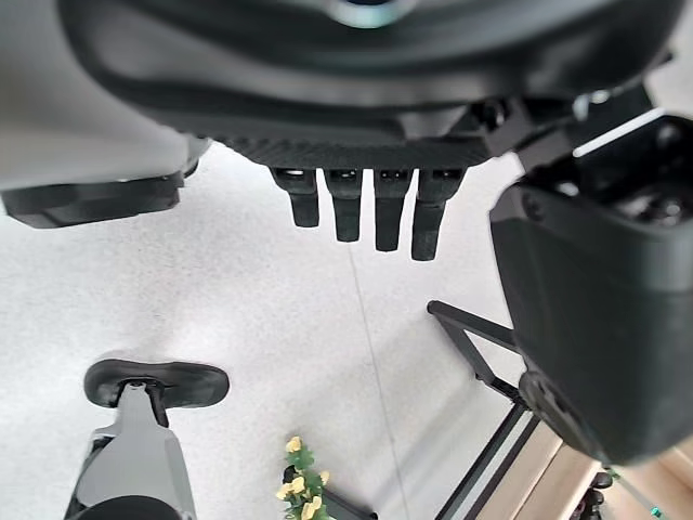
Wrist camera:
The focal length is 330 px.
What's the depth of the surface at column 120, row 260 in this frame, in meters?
The surface at column 120, row 260 sits about 0.457 meters away.

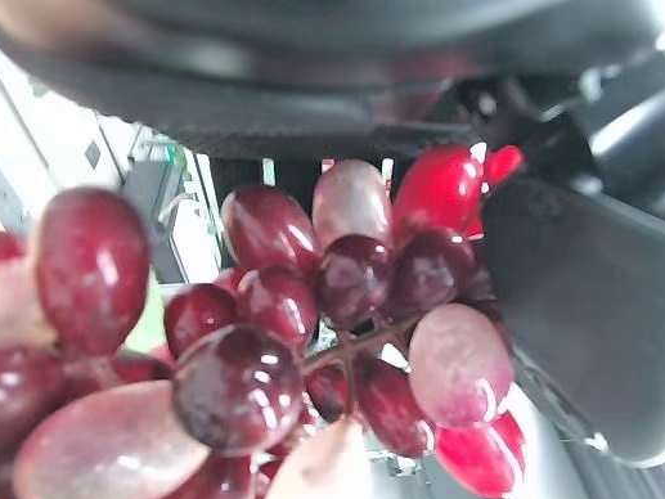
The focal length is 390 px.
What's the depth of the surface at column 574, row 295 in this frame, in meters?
The surface at column 574, row 295 sits about 0.066 meters away.

